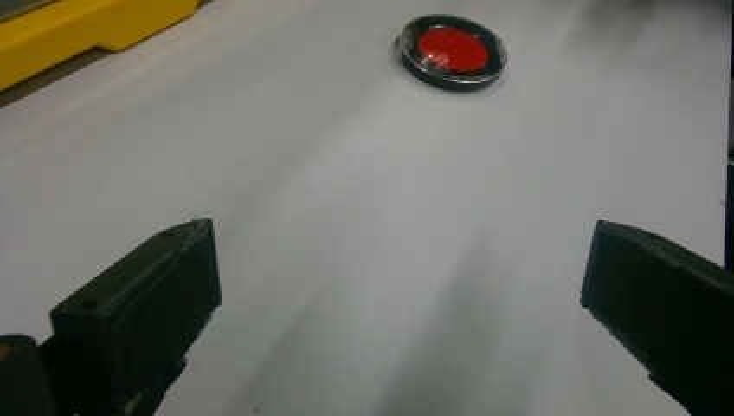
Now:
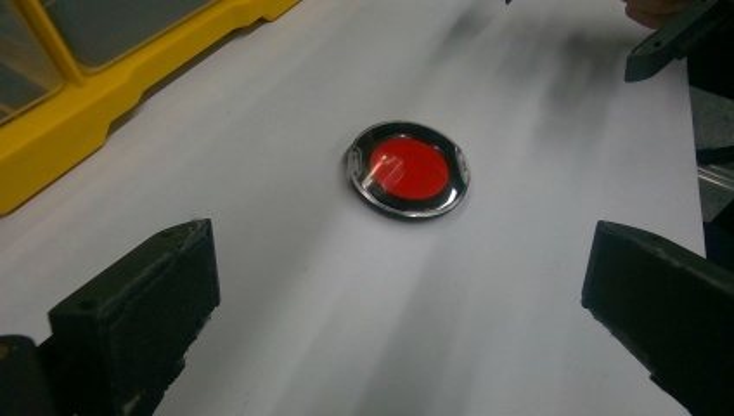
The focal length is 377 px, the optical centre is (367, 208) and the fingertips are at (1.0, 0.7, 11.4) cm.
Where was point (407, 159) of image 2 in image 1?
[451, 43]
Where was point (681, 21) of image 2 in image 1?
out of view
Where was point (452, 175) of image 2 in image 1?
[491, 57]
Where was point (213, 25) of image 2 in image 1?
out of view
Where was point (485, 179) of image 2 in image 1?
[520, 70]
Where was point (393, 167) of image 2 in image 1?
[439, 47]
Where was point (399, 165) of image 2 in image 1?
[443, 47]
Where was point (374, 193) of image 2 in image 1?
[423, 63]
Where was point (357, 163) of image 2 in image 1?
[408, 39]
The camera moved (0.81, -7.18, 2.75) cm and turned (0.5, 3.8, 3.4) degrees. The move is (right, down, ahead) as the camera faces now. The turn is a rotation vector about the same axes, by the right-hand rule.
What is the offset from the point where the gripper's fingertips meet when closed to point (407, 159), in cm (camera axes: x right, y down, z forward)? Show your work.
Same point in image 1: (451, 43)
Lens distortion: small
With the camera's turn undone = (451, 43) rotated by (-0.5, -3.8, -3.4) degrees = (415, 45)
Shift in y = 45 - 159 = -114 px
Pixels from centre = 45 - 208 = -163 px
Depth = (focal length * move down - pixels from centre * move ahead) / shift = (377 * (-7.18) - (-163) * 2.75) / (-114) = (-2706.86 - (-448.25)) / (-114) = -2258.61 / (-114) = 19.8 cm
Right of the camera = (x - centre x) * depth / focal length = (407 - 367) * 19.8 / 377 = 2.1 cm
Down from the camera = (y - centre y) * depth / focal length = (159 - 208) * 19.8 / 377 = -2.6 cm
Offset = (right, down, depth) - fingertips = (2.1, -2.6, 19.8) - (1.0, 0.7, 11.4) = (1.1, -3.3, 8.4) cm
Between the fingers? no
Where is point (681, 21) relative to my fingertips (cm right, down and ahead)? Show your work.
Same point in image 1: out of view, so can't triangulate
Depth by eye ≈ 18.1 cm
Right of the camera = (x - centre x) * depth / focal length = (681 - 367) * 18.1 / 377 = 15.1 cm
Down from the camera = (y - centre y) * depth / focal length = (21 - 208) * 18.1 / 377 = -9.0 cm
Offset = (right, down, depth) - fingertips = (15.1, -9.0, 18.1) - (1.0, 0.7, 11.4) = (14.1, -9.7, 6.7) cm
Between the fingers? no
